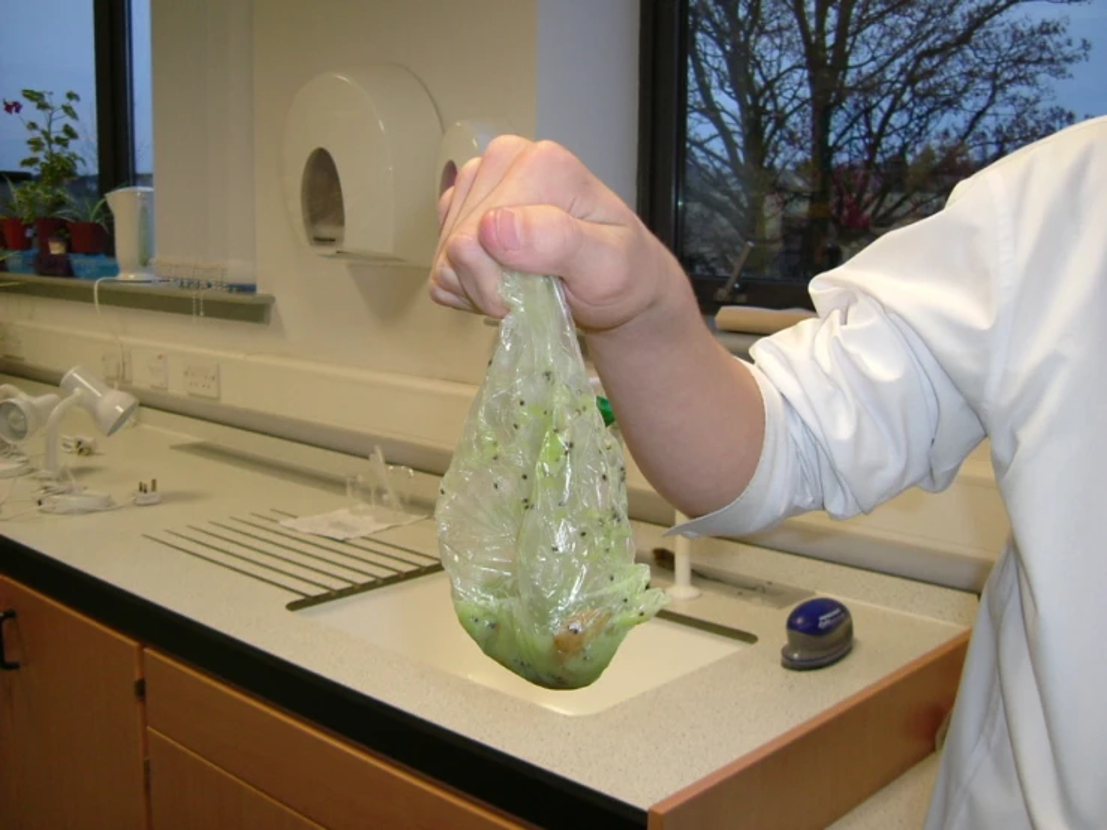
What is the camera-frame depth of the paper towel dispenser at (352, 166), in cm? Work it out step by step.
Edges: (361, 67), (361, 258)
Actual size parallel to the image plane ~ 32.5 cm
Size in pixels = 258 - 67 = 191 px
Focal length ~ 1120 px
Depth = focal length * actual size / size in pixels = 1120 * 32.5 / 191 = 190.6 cm
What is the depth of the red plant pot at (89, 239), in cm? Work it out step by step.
Edges: (69, 237), (107, 237)
Actual size parallel to the image plane ~ 10.9 cm
Size in pixels = 107 - 69 = 38 px
Depth = focal length * actual size / size in pixels = 1120 * 10.9 / 38 = 321.3 cm
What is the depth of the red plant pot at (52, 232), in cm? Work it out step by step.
Edges: (45, 217), (45, 253)
Actual size parallel to the image plane ~ 10.6 cm
Size in pixels = 253 - 217 = 36 px
Depth = focal length * actual size / size in pixels = 1120 * 10.6 / 36 = 329.8 cm
